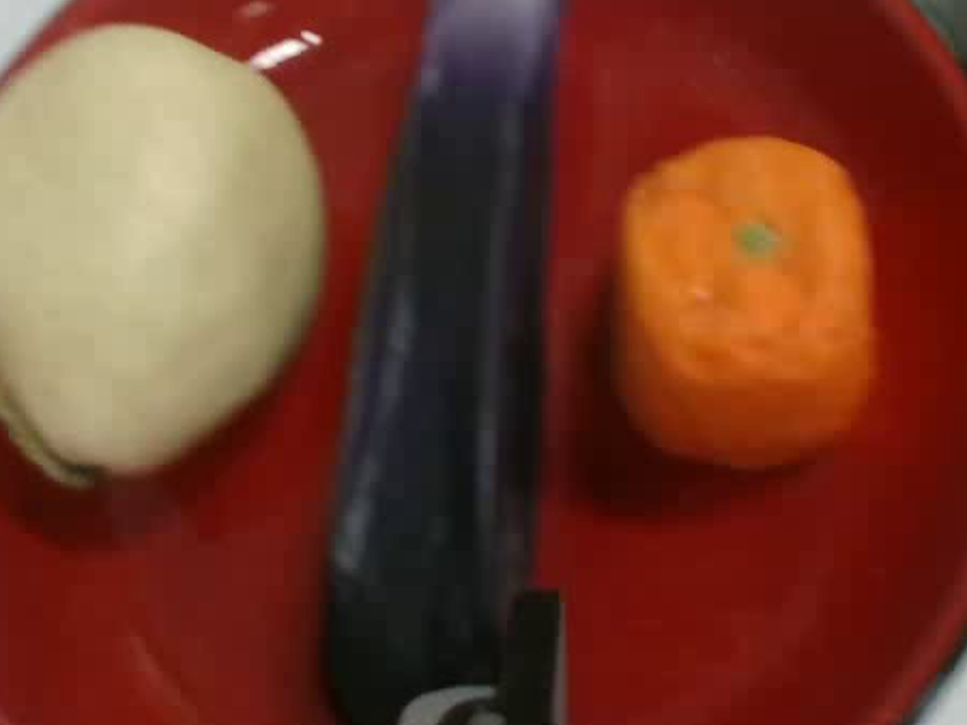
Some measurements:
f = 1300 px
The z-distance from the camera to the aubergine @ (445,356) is 9.9 inches.
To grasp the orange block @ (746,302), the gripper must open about 1.9 inches.
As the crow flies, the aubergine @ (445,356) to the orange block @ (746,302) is 2.4 inches.
